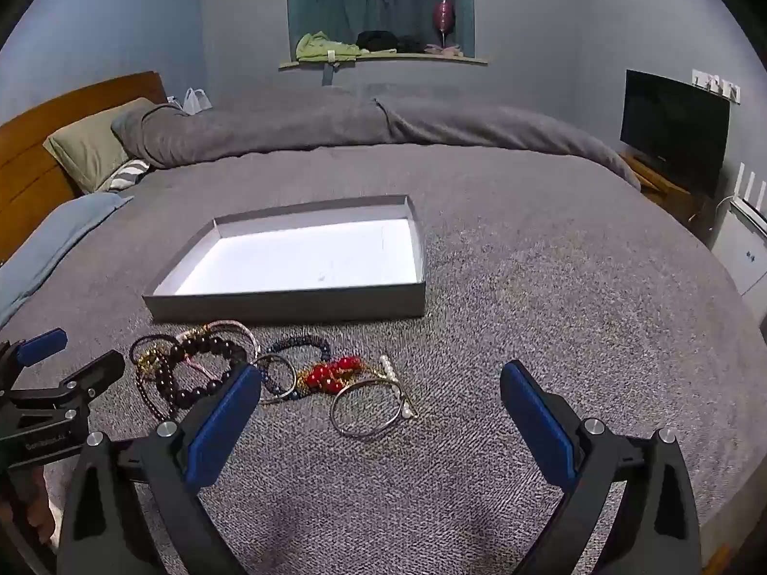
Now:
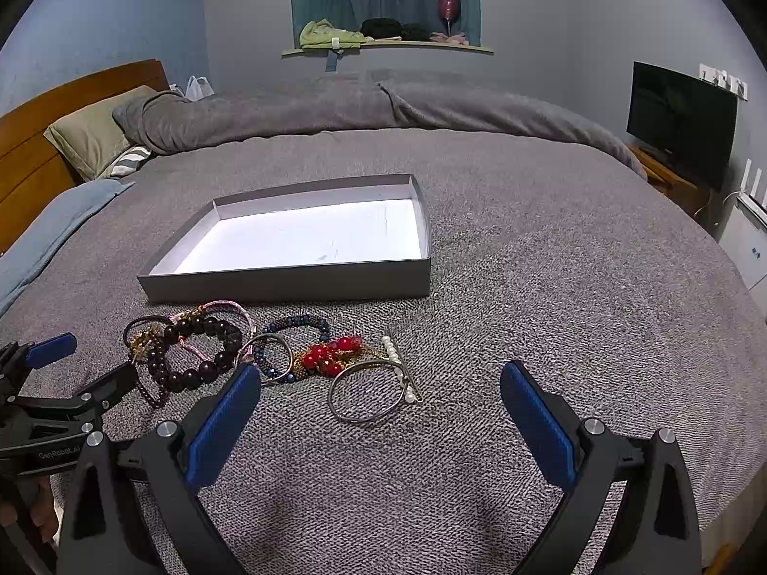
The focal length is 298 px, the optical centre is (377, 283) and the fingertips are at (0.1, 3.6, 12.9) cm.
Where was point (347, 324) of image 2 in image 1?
[347, 344]
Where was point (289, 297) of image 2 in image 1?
[291, 317]
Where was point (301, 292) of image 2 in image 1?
[302, 313]
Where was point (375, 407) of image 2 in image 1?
[375, 422]
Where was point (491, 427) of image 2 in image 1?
[482, 439]
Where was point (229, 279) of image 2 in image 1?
[233, 301]
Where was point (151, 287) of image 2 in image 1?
[156, 306]
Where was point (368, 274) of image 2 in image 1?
[366, 296]
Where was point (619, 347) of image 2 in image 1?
[607, 361]
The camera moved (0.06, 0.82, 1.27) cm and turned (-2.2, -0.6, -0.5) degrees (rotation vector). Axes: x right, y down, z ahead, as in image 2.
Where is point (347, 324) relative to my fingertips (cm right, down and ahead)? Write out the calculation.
Match in image 1: (347, 344)
Lens distortion: small
Corrected for the turn = (347, 344) rotated by (2.2, 0.6, 0.5) degrees = (350, 332)
Shift in y = 332 − 324 = 8 px, too small to triangulate
Depth by eye ≈ 21.9 cm
Right of the camera = (x − centre x) × depth / focal length = (347 − 377) × 21.9 / 298 = -2.2 cm
Down from the camera = (y − centre y) × depth / focal length = (324 − 283) × 21.9 / 298 = 3.0 cm
Offset = (right, down, depth) − fingertips = (-2.2, 3.0, 21.9) − (0.1, 3.6, 12.9) = (-2.3, -0.6, 9.0) cm
Would closing now pinch that exact spot? no
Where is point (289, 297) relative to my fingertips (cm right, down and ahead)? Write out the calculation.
Match in image 1: (291, 317)
Lens distortion: small
Corrected for the turn = (291, 317) rotated by (2.2, 0.6, 0.5) degrees = (294, 305)
Shift in y = 305 − 297 = 8 px, too small to triangulate
Depth by eye ≈ 23.6 cm
Right of the camera = (x − centre x) × depth / focal length = (289 − 377) × 23.6 / 298 = -7.0 cm
Down from the camera = (y − centre y) × depth / focal length = (297 − 283) × 23.6 / 298 = 1.1 cm
Offset = (right, down, depth) − fingertips = (-7.0, 1.1, 23.6) − (0.1, 3.6, 12.9) = (-7.1, -2.5, 10.7) cm
Would closing now pinch that exact spot? no
